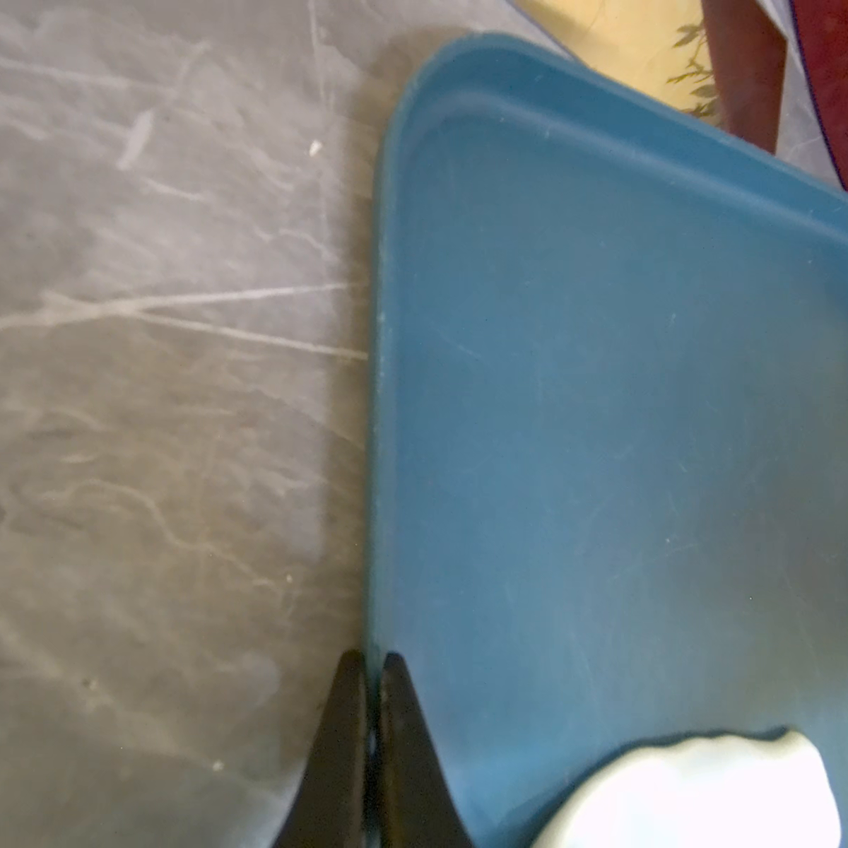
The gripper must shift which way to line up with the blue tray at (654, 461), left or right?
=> Right.
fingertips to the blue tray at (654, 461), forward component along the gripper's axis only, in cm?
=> Roughly 5.3 centimetres.
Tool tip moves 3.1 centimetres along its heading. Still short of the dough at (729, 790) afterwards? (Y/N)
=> N.
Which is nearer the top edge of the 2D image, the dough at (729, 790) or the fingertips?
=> The fingertips.
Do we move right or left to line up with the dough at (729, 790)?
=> Right.
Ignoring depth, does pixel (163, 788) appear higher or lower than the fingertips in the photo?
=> Lower.
